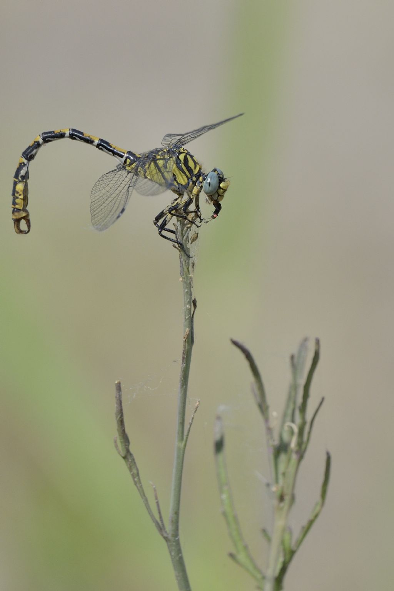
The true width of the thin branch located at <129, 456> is 2 mm.
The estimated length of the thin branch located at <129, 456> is 29 mm.
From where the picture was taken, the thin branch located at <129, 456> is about 142 mm away.
